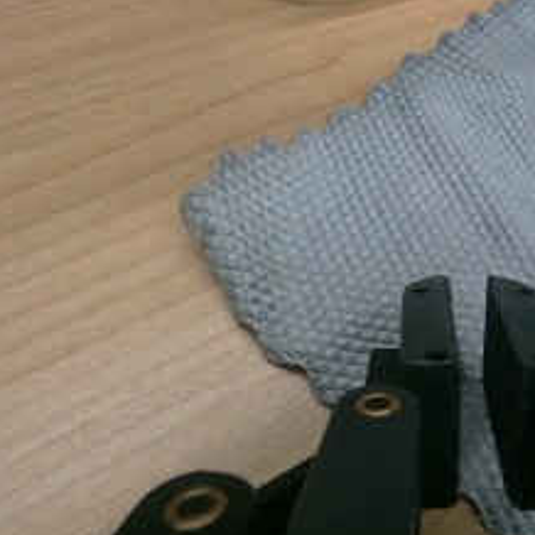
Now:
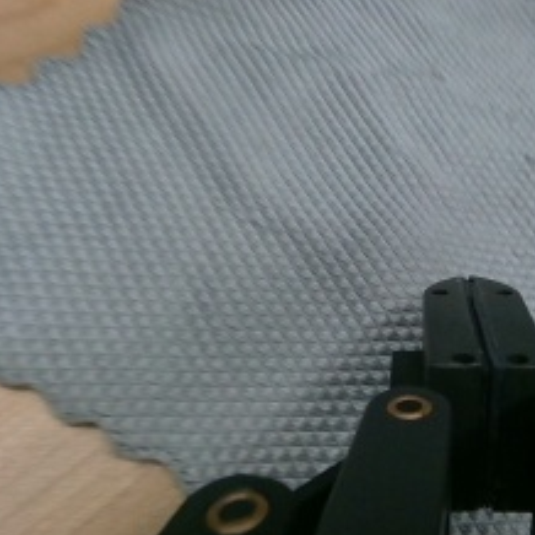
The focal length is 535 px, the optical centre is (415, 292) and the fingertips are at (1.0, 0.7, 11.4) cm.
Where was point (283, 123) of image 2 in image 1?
out of view
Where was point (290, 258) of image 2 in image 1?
out of view
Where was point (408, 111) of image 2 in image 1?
out of view
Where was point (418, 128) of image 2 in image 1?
out of view
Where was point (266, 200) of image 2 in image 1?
out of view
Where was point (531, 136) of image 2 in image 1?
out of view
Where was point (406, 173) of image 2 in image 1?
out of view
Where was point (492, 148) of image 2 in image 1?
out of view
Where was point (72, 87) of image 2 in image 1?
[361, 134]
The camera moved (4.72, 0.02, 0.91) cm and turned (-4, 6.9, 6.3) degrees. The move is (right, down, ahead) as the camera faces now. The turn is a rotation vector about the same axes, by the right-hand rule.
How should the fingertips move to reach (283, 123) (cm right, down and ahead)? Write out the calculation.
Same point in image 1: out of view, so can't triangulate
Estimated depth ≈ 13.8 cm
Right of the camera = (x - centre x) * depth / focal length = (283 - 415) * 13.8 / 535 = -3.4 cm
Down from the camera = (y - centre y) * depth / focal length = (123 - 292) * 13.8 / 535 = -4.4 cm
From the fingertips = (right, down, depth) - fingertips = (-3.4, -4.4, 13.8) - (1.0, 0.7, 11.4) = (-4.4, -5.1, 2.4) cm
Between the fingers? no
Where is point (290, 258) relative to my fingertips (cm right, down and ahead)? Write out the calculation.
Same point in image 1: out of view, so can't triangulate
Estimated depth ≈ 12.0 cm
Right of the camera = (x - centre x) * depth / focal length = (290 - 415) * 12.0 / 535 = -2.8 cm
Down from the camera = (y - centre y) * depth / focal length = (258 - 292) * 12.0 / 535 = -0.8 cm
From the fingertips = (right, down, depth) - fingertips = (-2.8, -0.8, 12.0) - (1.0, 0.7, 11.4) = (-3.8, -1.5, 0.6) cm
Between the fingers? maybe
